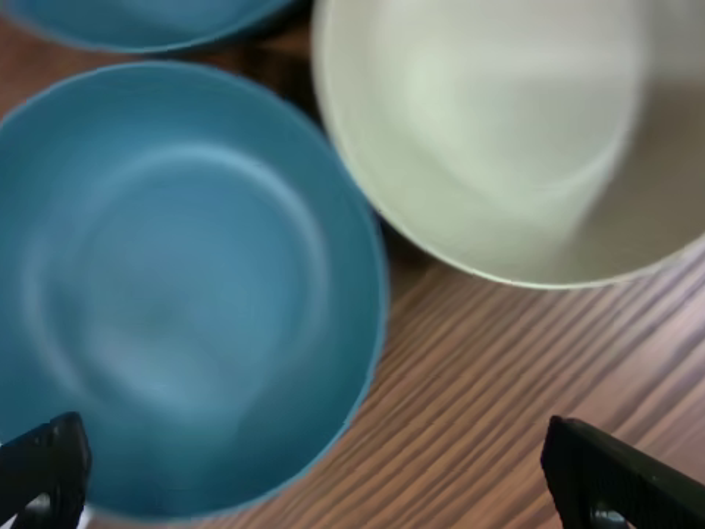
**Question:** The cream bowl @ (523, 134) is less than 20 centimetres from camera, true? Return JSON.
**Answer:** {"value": false}

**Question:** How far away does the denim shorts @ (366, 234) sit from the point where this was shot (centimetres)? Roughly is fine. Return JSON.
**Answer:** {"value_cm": null}

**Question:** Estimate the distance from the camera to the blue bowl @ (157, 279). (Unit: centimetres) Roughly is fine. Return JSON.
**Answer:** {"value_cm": 25}

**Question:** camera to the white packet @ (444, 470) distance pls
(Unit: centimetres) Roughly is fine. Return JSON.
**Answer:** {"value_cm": null}

